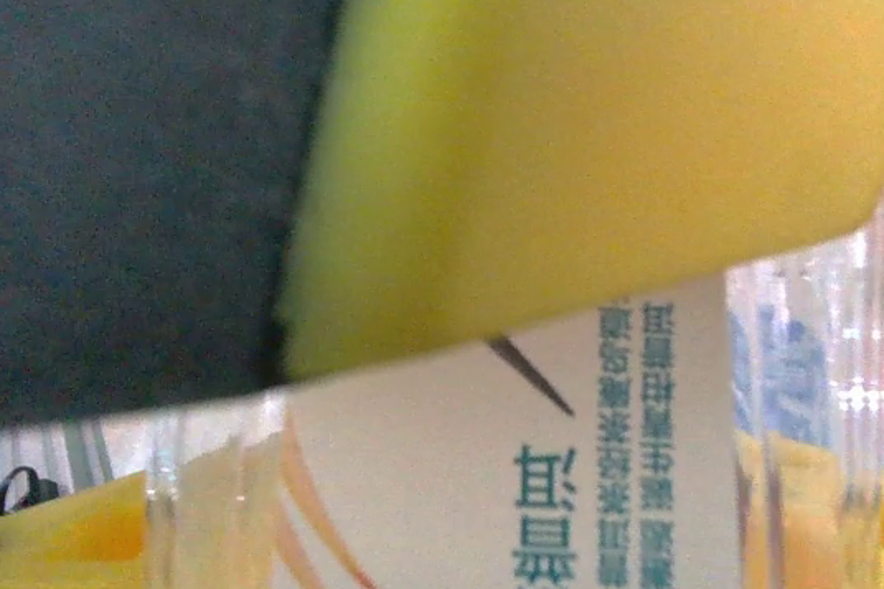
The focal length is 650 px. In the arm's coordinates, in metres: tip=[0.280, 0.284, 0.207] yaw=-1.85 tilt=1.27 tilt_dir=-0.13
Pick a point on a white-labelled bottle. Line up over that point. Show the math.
White-labelled bottle: pixel (518, 469)
Spot straight below the gripper: below the picture
Gap right in the picture ≈ 0.015 m
Gap up in the picture ≈ -0.015 m (as if seen from straight overhead; perspective puts the point's pixel above the landing spot)
Picture right, in the arm's axes = (cos(yaw), sin(yaw)) = (cos(-1.85), sin(-1.85)) = (-0.276, -0.961)
Picture up, in the arm's axes = (-sin(yaw), cos(yaw)) = (0.961, -0.276)
Move = gap right * picture right + gap up * picture up = 0.015 * (-0.276, -0.961) + (-0.015) * (0.961, -0.276) = (-0.019, -0.010) m
Goal = tip + move = (0.280, 0.284) + (-0.019, -0.010) = (0.261, 0.274) m
Length of the move = sqrt((-0.019)^2 + (-0.010)^2) = 0.021 m
Lined up to begin with (within 0.02 m)? 0.021 >= 0.02, so no
